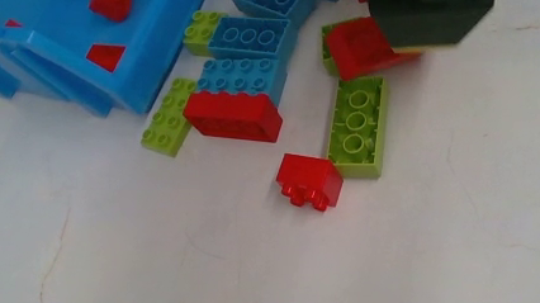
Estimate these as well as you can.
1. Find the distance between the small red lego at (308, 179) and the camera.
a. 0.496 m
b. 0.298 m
b
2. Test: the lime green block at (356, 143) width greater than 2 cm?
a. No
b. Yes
b
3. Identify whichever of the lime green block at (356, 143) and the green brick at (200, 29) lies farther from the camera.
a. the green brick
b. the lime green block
a
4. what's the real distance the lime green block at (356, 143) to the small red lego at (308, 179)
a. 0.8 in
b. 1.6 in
b
